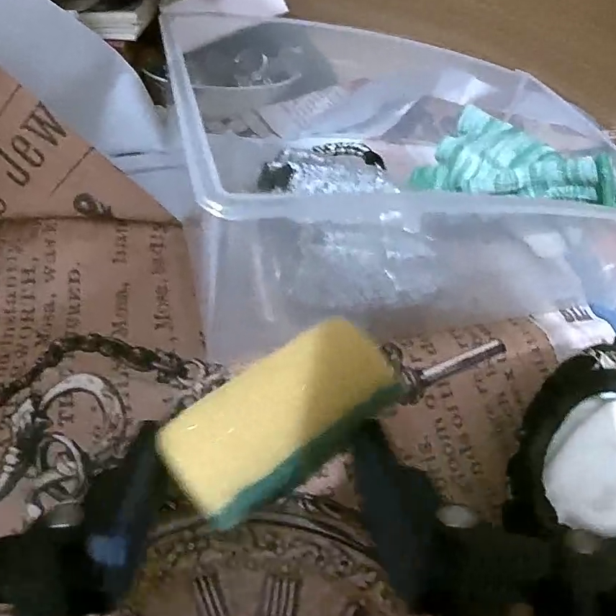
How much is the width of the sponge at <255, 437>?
2.9 cm
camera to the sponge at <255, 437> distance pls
9.8 cm
